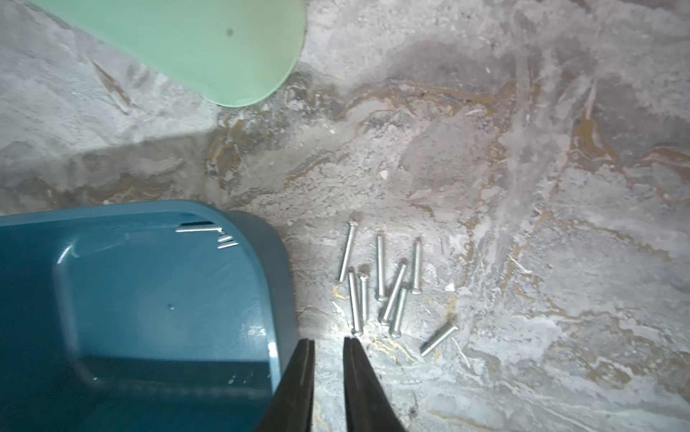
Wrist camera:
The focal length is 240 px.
| lateral correction for the thin silver-grey metal screw near (449, 327) | Right |
| the thin silver-grey metal screw near (449, 327) offset from the gripper tips along pointing direction | 6 centimeters |
